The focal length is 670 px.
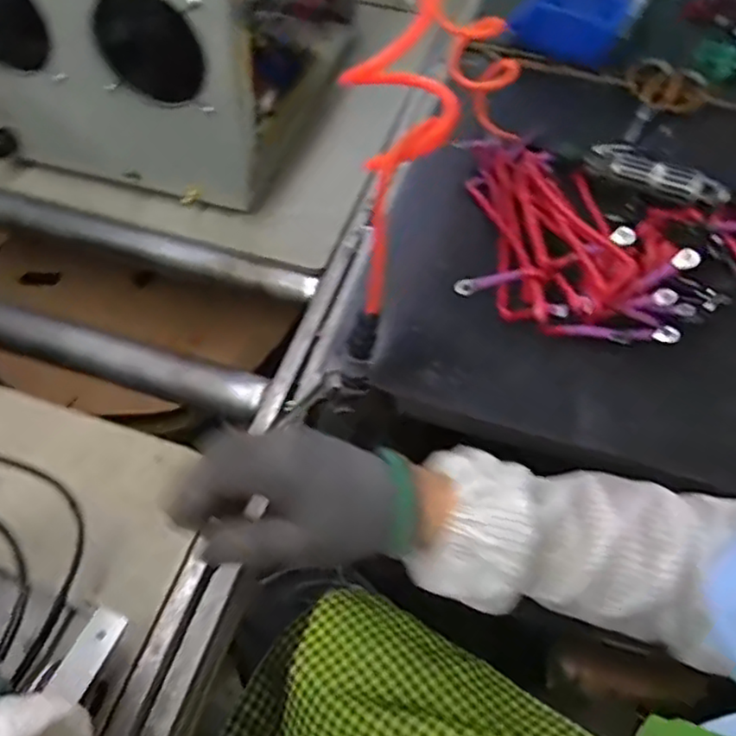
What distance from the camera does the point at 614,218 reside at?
0.725 meters

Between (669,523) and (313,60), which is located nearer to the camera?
(669,523)

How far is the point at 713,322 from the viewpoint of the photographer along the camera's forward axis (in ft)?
2.121

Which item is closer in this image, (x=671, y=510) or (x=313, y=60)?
(x=671, y=510)

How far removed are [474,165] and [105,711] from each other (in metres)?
0.626

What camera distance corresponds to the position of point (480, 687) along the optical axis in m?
0.589

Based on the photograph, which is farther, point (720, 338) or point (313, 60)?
point (313, 60)

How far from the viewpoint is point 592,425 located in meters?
0.594

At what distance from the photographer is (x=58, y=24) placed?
581 mm

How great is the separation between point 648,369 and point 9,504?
55.4cm

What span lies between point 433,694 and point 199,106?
558 millimetres

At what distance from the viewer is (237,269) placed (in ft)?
2.326

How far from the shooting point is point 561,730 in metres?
0.559

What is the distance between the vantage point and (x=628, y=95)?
34.17 inches

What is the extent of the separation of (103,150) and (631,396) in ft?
1.936

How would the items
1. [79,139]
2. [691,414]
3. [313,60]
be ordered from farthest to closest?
[313,60] > [79,139] > [691,414]

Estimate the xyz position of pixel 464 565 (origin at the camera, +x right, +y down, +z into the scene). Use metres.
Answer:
(0.054, 0.110, 0.391)

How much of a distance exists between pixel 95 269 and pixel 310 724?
596mm

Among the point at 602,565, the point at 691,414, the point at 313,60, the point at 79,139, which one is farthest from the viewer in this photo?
the point at 313,60

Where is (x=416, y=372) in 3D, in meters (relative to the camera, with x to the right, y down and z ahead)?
(0.044, 0.002, 0.611)

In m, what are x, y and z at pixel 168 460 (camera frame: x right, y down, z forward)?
(-0.164, 0.074, 0.552)

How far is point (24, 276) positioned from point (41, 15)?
39.4 cm

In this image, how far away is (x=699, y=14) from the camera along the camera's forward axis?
1015 millimetres
